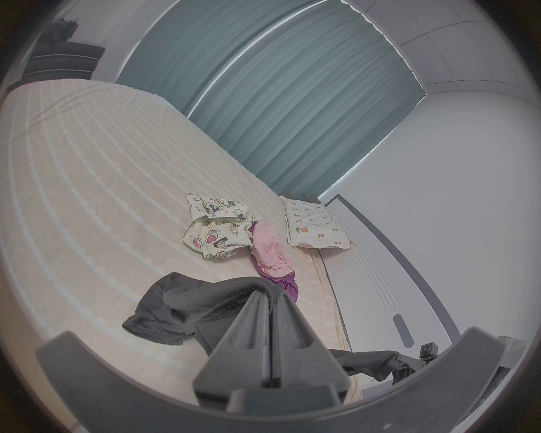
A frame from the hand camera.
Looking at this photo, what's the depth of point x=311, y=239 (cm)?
Approx. 87.4 centimeters
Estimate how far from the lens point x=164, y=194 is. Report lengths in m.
Approx. 0.395 meters
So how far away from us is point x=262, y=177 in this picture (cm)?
Approx. 167.6 centimeters
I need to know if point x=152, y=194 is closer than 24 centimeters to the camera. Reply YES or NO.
NO
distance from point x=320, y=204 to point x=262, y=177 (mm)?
Approx. 726 millimeters
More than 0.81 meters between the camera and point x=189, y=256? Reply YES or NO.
NO
